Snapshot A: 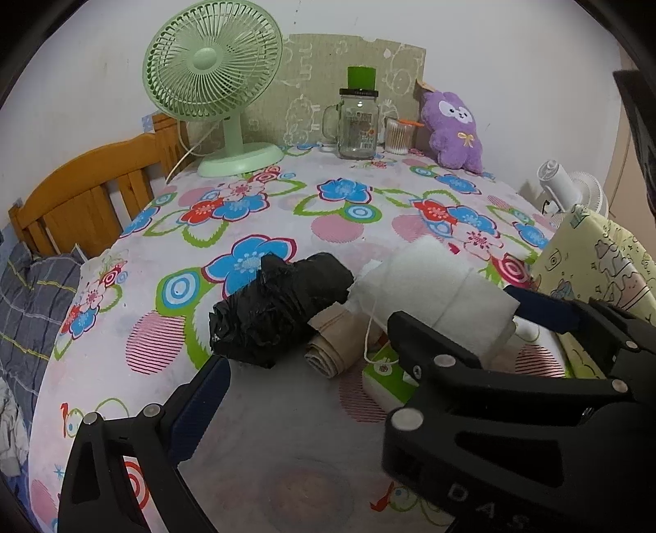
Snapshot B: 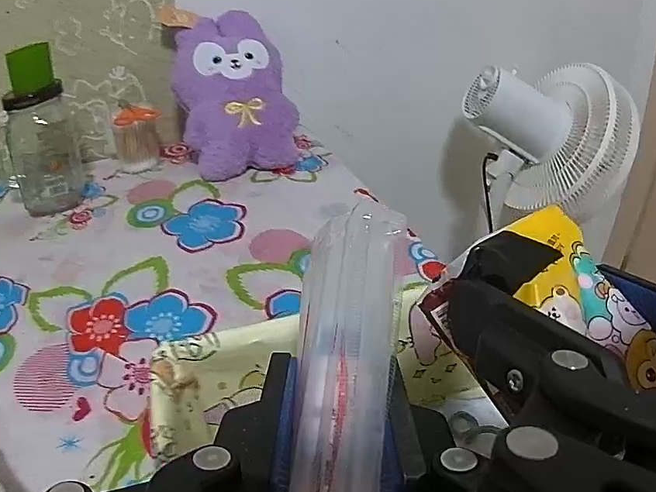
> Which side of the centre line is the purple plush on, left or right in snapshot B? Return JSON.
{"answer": "left"}
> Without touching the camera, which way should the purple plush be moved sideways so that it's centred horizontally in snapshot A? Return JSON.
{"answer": "left"}
